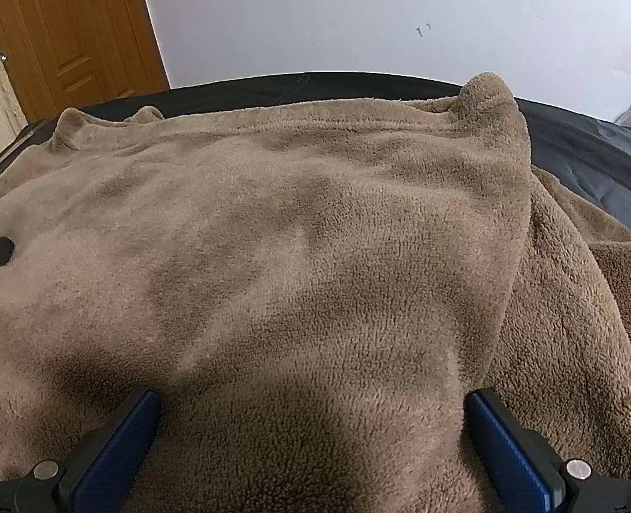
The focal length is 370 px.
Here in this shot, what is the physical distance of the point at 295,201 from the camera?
15.0cm

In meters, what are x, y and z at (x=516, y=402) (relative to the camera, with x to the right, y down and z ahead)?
(0.061, 0.043, 0.094)

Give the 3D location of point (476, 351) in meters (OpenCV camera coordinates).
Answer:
(0.048, 0.028, 0.100)

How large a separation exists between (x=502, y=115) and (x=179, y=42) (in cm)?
172.0

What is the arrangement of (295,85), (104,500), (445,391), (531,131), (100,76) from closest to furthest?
(104,500), (445,391), (531,131), (295,85), (100,76)

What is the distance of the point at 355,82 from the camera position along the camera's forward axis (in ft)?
1.173

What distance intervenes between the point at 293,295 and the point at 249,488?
5.9 centimetres

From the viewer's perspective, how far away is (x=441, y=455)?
8.4 cm

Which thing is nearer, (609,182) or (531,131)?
(609,182)

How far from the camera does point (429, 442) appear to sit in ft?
0.272

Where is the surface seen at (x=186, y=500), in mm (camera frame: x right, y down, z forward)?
(-34, 63, 77)

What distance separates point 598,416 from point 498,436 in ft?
0.129

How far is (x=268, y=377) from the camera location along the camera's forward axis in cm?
9.6

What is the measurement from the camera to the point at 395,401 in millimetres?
87

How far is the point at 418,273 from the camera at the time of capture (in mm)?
111

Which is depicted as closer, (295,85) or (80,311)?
(80,311)

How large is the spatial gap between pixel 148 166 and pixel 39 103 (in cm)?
128.1

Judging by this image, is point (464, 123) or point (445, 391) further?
point (464, 123)

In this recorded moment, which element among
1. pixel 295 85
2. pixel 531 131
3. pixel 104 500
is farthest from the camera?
pixel 295 85

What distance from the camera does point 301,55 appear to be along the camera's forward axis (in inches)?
55.36

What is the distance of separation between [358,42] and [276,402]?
5.015ft

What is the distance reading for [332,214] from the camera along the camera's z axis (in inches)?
5.45

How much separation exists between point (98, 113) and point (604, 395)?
58.7 centimetres
